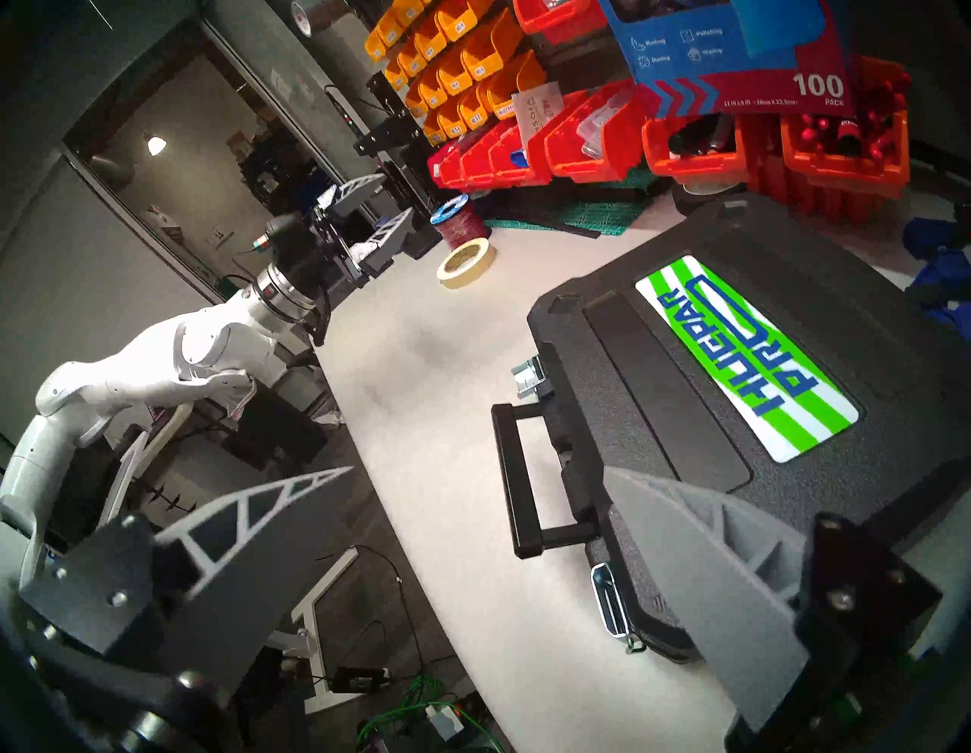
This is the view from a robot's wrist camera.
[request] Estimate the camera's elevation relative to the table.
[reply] 279 millimetres
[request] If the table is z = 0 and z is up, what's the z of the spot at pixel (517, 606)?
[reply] 0 millimetres
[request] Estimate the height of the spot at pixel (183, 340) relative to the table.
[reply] 254 millimetres
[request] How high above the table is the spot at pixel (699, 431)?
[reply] 109 millimetres
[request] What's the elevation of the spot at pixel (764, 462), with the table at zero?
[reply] 109 millimetres
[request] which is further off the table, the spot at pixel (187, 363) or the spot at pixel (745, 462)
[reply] the spot at pixel (187, 363)
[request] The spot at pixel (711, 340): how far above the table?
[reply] 109 millimetres
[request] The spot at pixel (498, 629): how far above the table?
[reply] 0 millimetres
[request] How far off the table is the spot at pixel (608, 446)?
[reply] 109 millimetres
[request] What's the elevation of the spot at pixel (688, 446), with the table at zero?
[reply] 109 millimetres
